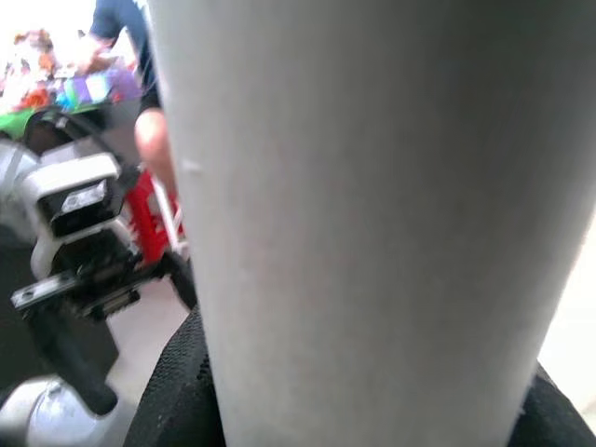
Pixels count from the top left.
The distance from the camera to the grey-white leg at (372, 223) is 5 cm.
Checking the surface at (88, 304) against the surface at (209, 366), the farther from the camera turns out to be the surface at (88, 304).
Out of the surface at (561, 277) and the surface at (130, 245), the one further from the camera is the surface at (130, 245).
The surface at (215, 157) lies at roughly 5 cm from the camera.
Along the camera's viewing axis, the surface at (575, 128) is 4 cm out.
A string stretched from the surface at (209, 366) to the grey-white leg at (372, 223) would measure 4 cm.
